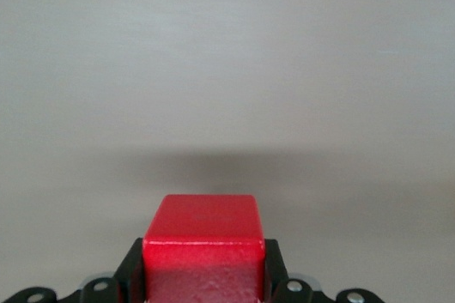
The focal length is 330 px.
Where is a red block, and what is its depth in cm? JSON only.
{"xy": [203, 240], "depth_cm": 13.1}
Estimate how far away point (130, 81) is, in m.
0.272
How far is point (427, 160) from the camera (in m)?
0.298
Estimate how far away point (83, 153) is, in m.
0.278
